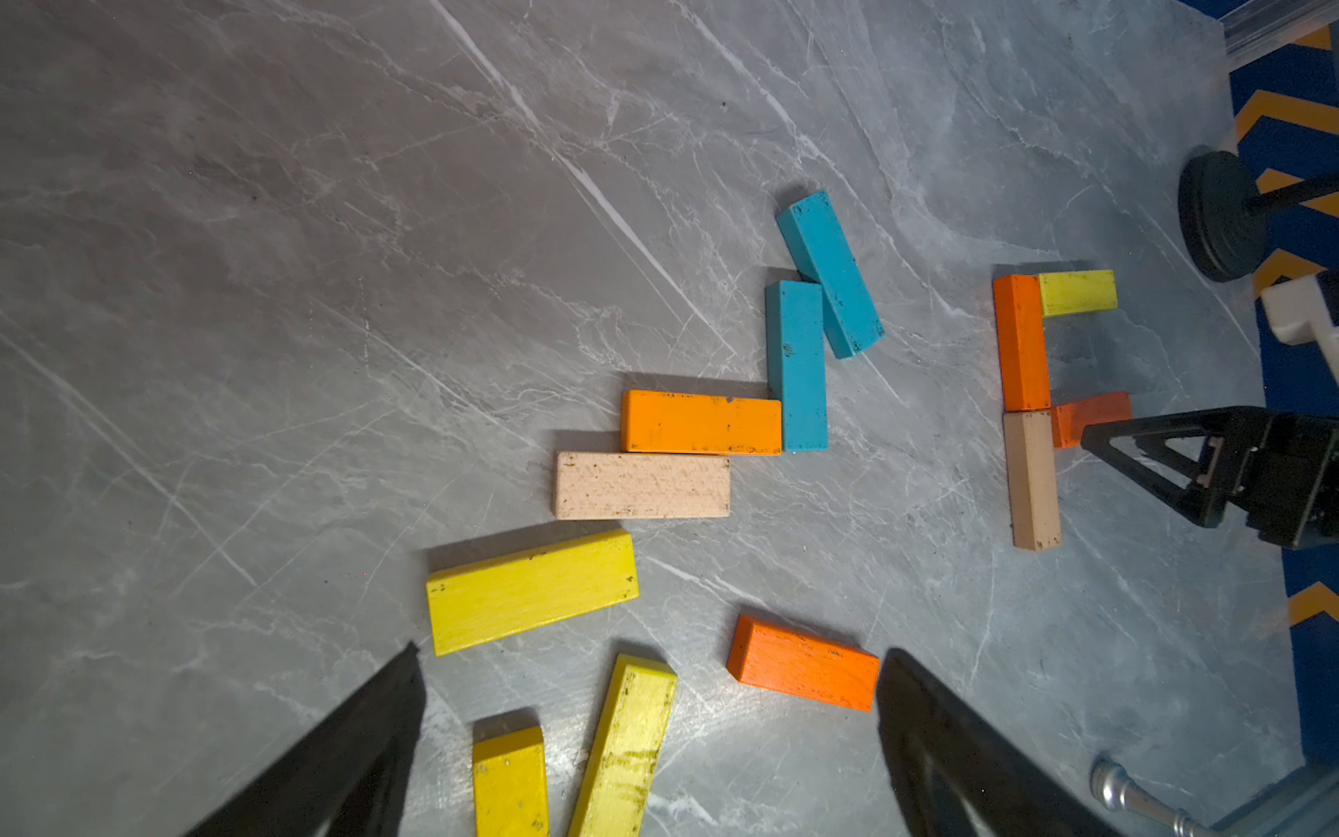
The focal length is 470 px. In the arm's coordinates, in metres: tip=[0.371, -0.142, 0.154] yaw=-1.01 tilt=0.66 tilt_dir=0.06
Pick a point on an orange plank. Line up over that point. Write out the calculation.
Orange plank: at (1025, 373)
Where the gripper would land: (559, 560)
Offset right in the image ≈ 0.319 m
Offset up in the image ≈ 0.097 m
Image right, in the arm's axes = (cos(yaw), sin(yaw)) = (cos(-1.01), sin(-1.01)) = (0.532, -0.847)
Image up, in the arm's axes = (-sin(yaw), cos(yaw)) = (0.847, 0.532)
Move = offset right × image right + offset up × image up = 0.319 × (0.532, -0.847) + 0.097 × (0.847, 0.532) = (0.252, -0.219) m
Goal = tip + move = (0.371, -0.142) + (0.252, -0.219) = (0.623, -0.361) m
Length of the move = √(0.252² + (-0.219)²) = 0.334 m
Lined up already (within 0.02 m)? 0.334 ≥ 0.02, so no
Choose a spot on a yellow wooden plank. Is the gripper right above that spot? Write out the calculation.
Yellow wooden plank: at (509, 777)
Where the gripper would land: (559, 560)
Offset right in the image ≈ -0.018 m
Offset up in the image ≈ -0.082 m
Image right, in the arm's axes = (cos(yaw), sin(yaw)) = (cos(-1.01), sin(-1.01)) = (0.532, -0.847)
Image up, in the arm's axes = (-sin(yaw), cos(yaw)) = (0.847, 0.532)
Move = offset right × image right + offset up × image up = -0.018 × (0.532, -0.847) + (-0.082) × (0.847, 0.532) = (-0.079, -0.028) m
Goal = tip + move = (0.371, -0.142) + (-0.079, -0.028) = (0.292, -0.170) m
Length of the move = √((-0.079)² + (-0.028)²) = 0.084 m
Lined up (within 0.02 m)? 0.084 ≥ 0.02, so no
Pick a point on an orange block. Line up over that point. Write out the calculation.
Orange block: at (788, 660)
Where the gripper would land: (559, 560)
Offset right in the image ≈ 0.120 m
Offset up in the image ≈ -0.057 m
Image right, in the arm's axes = (cos(yaw), sin(yaw)) = (cos(-1.01), sin(-1.01)) = (0.532, -0.847)
Image up, in the arm's axes = (-sin(yaw), cos(yaw)) = (0.847, 0.532)
Move = offset right × image right + offset up × image up = 0.120 × (0.532, -0.847) + (-0.057) × (0.847, 0.532) = (0.016, -0.132) m
Goal = tip + move = (0.371, -0.142) + (0.016, -0.132) = (0.387, -0.274) m
Length of the move = √(0.016² + (-0.132)²) = 0.133 m
Lined up already (within 0.02 m)? 0.133 ≥ 0.02, so no
